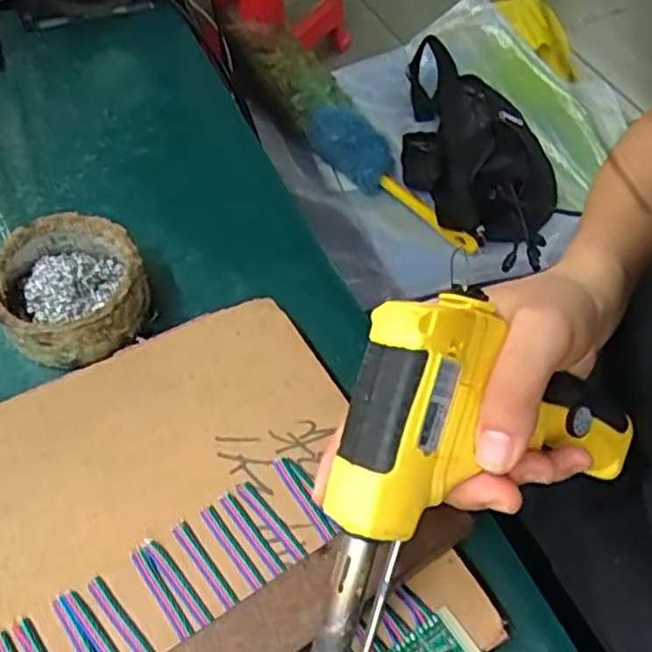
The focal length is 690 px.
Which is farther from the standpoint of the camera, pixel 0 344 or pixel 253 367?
pixel 0 344

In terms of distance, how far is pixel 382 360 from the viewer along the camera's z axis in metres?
0.237

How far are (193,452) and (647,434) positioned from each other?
20.9 centimetres

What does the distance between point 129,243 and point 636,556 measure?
31.4cm

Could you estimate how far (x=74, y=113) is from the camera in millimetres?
538

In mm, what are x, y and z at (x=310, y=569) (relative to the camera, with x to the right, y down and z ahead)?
(-6, 101, 288)

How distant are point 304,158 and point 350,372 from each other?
676 mm

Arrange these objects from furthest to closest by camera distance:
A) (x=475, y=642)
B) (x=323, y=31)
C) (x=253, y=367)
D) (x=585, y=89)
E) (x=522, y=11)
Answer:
(x=323, y=31) → (x=522, y=11) → (x=585, y=89) → (x=253, y=367) → (x=475, y=642)

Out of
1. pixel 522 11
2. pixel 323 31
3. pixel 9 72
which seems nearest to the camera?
pixel 9 72

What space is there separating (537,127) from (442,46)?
219 millimetres

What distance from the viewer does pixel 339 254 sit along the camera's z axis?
90.4cm

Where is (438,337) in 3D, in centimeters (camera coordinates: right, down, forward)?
(3.8, 0.4, 23.4)

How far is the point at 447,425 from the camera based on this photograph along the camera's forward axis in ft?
0.798

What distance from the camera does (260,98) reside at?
3.260ft

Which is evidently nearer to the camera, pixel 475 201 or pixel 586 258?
pixel 586 258

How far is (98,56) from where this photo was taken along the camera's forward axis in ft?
1.901

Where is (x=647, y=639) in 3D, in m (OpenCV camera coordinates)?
(0.160, 0.156, 0.342)

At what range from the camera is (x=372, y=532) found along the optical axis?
23.0 cm

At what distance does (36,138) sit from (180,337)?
24.4 centimetres

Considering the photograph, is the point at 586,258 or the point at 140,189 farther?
the point at 140,189

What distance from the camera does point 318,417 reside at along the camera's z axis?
347mm

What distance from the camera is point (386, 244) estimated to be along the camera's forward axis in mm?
933

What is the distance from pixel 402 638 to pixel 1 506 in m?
0.193
